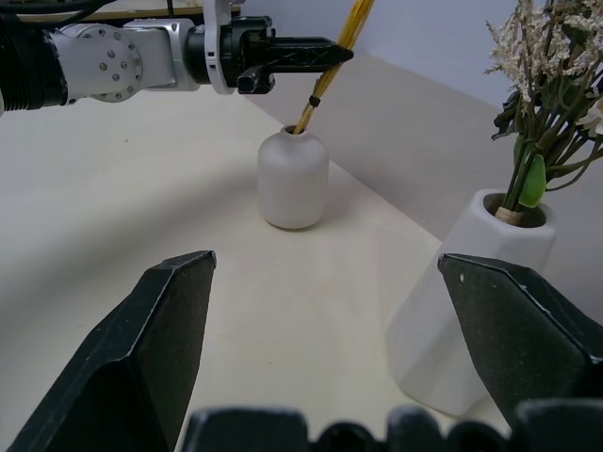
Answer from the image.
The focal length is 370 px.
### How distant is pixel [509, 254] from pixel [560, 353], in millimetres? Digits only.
129

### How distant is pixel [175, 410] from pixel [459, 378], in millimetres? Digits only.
204

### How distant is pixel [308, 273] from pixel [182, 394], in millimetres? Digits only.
267

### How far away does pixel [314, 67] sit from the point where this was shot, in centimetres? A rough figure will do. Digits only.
31

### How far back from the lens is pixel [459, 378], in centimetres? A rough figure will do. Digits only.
22

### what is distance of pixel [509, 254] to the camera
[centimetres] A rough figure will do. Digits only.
18

